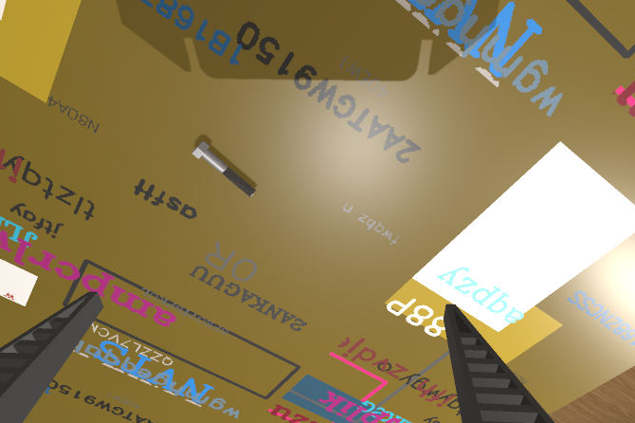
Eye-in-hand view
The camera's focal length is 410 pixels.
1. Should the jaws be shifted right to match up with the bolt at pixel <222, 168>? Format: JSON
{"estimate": false}
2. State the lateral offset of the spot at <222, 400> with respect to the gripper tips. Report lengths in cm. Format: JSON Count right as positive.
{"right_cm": -7.6}
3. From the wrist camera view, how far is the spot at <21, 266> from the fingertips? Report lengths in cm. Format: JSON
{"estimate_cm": 21.4}
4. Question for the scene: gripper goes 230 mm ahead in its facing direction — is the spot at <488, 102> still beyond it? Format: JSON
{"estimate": false}
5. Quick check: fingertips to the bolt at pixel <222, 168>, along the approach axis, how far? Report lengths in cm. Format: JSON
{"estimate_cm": 9.3}
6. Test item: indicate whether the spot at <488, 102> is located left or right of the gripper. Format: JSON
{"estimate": "right"}
